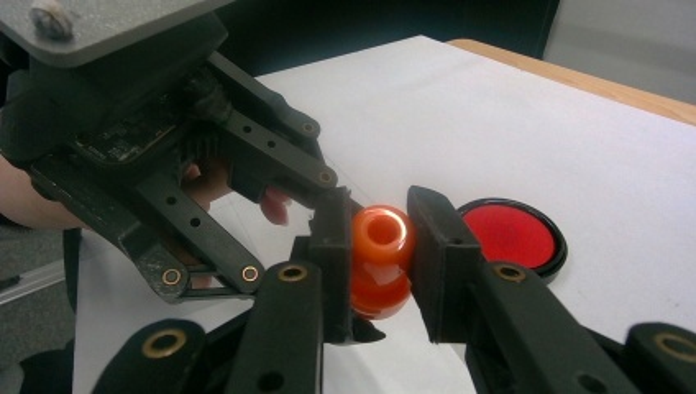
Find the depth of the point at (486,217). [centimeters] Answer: Somewhere near 23cm.
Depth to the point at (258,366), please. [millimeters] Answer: Somewhere near 49mm.
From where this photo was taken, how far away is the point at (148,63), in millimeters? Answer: The point at (148,63) sits about 81mm away.
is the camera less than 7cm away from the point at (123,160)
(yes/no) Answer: no
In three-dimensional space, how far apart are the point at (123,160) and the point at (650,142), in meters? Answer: Around 0.39m, point to point.
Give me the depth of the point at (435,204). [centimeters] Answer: Looks like 9cm.
